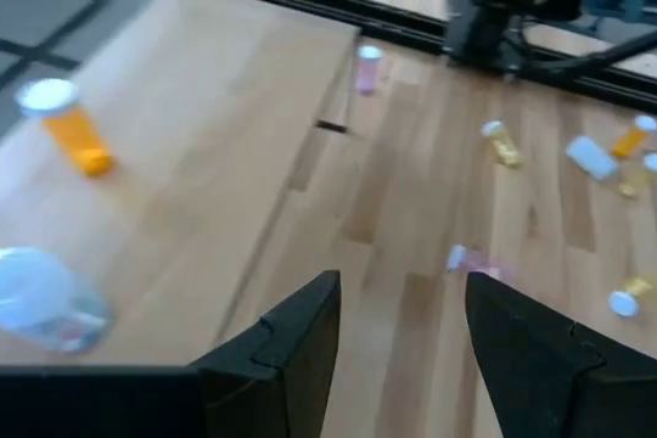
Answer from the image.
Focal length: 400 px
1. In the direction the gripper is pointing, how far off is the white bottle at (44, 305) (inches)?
Roughly 2in ahead of the tips.
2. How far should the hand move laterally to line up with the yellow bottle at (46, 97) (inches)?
That's 8in left.
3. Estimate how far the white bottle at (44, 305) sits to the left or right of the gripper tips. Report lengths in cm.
Should be 16cm left.
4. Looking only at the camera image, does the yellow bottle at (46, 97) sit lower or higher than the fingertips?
The yellow bottle at (46, 97) is higher in the camera image.
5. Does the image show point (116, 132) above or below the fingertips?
Point (116, 132) appears above the fingertips in the image.
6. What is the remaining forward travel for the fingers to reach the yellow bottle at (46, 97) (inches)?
Around 5in forward.
